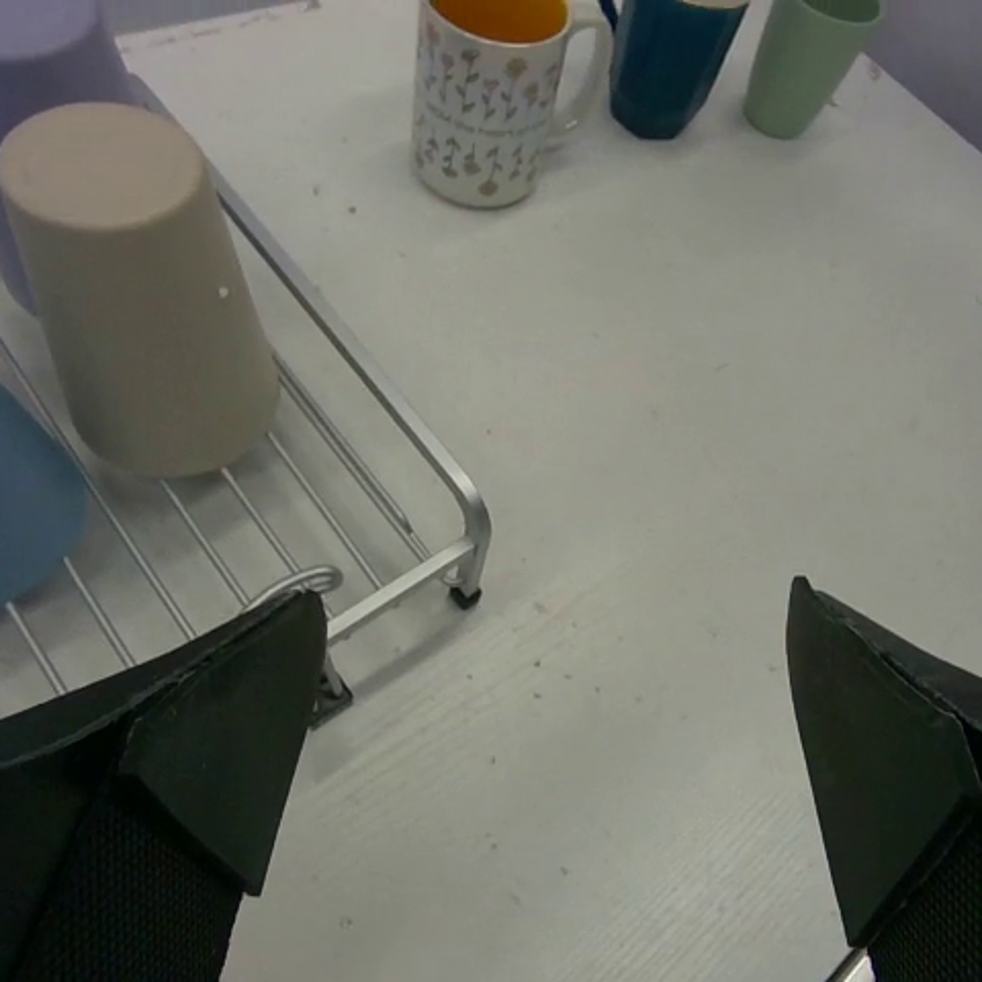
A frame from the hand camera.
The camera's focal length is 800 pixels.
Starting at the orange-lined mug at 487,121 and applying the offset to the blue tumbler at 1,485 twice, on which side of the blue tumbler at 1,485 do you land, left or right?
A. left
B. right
A. left
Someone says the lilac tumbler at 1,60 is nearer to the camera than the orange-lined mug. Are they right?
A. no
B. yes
B. yes
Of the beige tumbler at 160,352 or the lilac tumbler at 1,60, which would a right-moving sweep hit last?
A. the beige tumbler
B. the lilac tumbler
A. the beige tumbler
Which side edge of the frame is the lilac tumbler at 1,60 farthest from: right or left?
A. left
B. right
B. right
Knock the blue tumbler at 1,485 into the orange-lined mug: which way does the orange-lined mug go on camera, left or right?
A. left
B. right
B. right
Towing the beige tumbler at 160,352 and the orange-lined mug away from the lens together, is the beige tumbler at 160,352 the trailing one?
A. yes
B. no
A. yes
